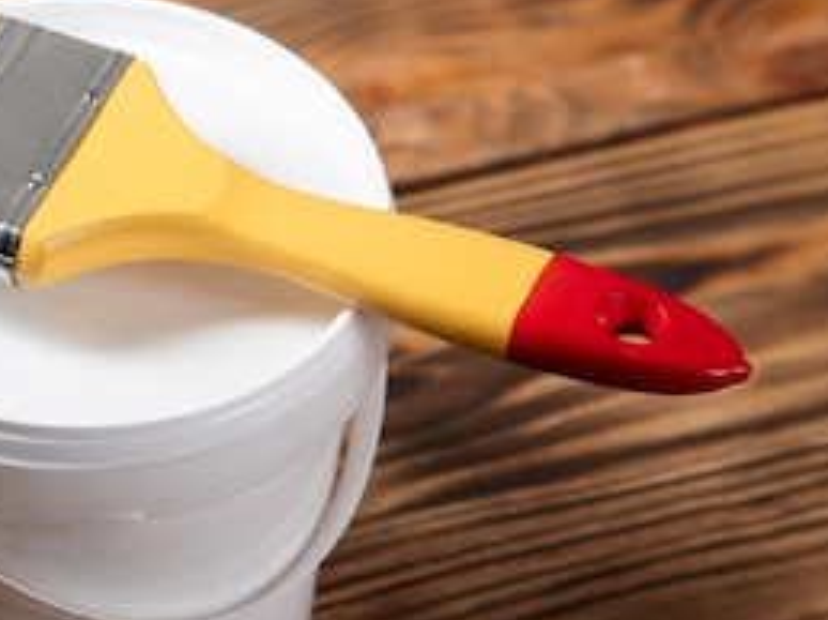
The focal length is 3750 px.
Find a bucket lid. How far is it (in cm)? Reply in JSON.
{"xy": [104, 313], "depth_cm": 76.8}
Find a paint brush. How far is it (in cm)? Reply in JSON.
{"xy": [101, 175], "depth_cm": 75.8}
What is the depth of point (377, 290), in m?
0.747
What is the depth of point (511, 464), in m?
0.916
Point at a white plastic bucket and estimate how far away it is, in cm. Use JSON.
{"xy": [88, 457], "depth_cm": 73.8}
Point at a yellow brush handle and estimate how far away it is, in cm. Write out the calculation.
Position in the image: (261, 229)
Opposite edges: (62, 178), (524, 293)
Size in the image = √((524 − 62)² + (293 − 178)²) = 476 px
True size ≈ 9.6 cm
Depth = focal length × true size / size in the image = 3750 × 9.6 / 476 = 75.6 cm
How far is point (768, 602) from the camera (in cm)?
88.5
